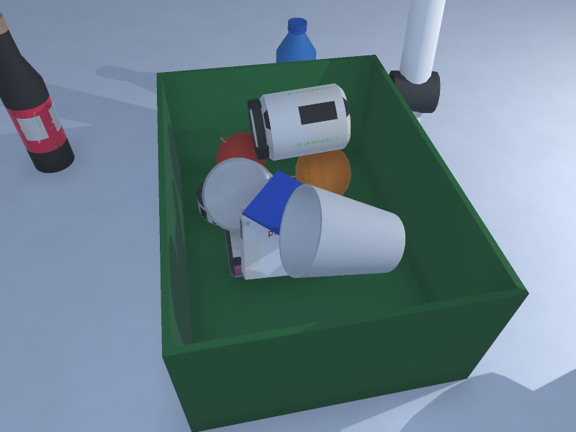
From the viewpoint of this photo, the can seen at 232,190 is 52.9 centimeters away.
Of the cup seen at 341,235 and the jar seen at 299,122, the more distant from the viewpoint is the jar.
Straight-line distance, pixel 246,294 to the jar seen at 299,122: 22.0 centimeters.
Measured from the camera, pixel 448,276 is 51.0 centimeters away.
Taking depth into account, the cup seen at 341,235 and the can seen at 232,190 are 17.7 centimeters apart.
